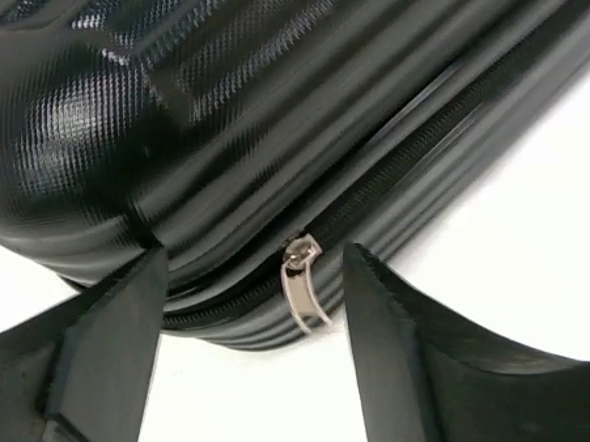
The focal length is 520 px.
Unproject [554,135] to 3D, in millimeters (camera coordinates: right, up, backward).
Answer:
(152, 51, -306)

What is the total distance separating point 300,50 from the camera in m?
0.14

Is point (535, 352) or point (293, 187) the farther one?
point (293, 187)

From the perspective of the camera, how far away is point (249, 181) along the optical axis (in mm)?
151

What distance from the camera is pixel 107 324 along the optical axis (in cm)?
9.6

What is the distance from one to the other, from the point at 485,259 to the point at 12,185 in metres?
0.24

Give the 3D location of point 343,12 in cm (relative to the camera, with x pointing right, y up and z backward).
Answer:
(1.3, 5.8, -14.1)

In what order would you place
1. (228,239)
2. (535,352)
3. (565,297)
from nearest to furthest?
(535,352) < (228,239) < (565,297)

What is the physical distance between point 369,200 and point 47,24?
0.12 metres

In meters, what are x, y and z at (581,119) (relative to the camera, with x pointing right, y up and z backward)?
(0.168, 0.060, -0.306)

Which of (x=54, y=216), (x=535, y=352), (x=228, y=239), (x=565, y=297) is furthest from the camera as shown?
(x=565, y=297)

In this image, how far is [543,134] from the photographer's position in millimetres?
309

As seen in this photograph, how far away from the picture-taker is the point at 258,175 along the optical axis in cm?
15.2

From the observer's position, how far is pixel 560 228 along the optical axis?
284 mm

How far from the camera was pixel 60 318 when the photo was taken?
0.09 m

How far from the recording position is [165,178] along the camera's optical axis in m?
0.13

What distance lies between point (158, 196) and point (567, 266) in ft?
0.75

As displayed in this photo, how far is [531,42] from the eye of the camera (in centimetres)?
21.1

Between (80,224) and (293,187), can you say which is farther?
(293,187)

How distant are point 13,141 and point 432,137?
142 millimetres

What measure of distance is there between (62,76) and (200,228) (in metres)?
0.06

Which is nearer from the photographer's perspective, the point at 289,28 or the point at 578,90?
the point at 289,28

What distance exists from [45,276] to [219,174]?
0.28 metres
